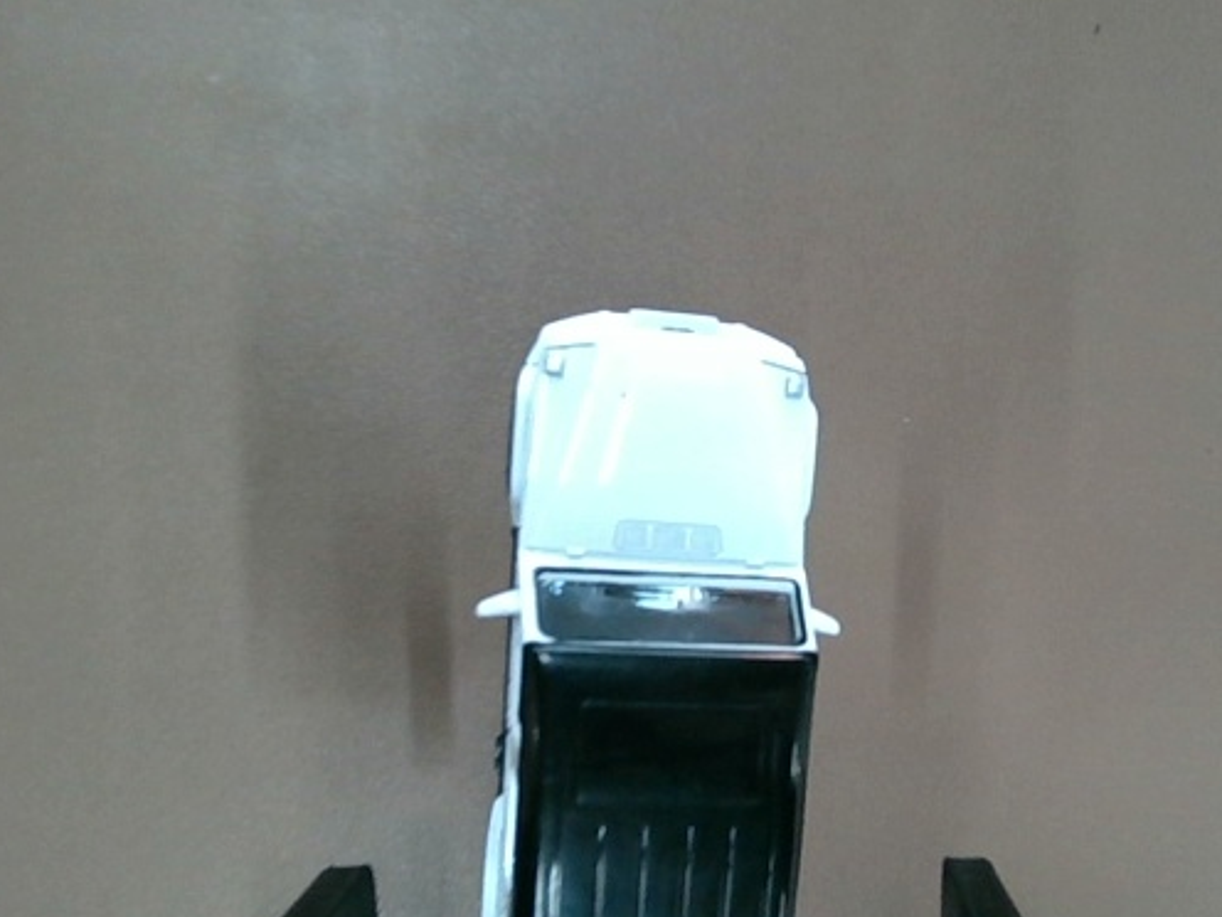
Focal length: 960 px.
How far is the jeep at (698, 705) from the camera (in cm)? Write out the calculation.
Physical size ≈ 4.5 cm
Endpoints: (506, 705), (811, 705)
Size in pixels = 811 - 506 = 305 px
Distance = focal length * physical size / size in pixels = 960 * 4.5 / 305 = 14.2 cm
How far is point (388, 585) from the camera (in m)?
0.17
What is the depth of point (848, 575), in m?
0.19
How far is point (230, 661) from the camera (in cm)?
17.0
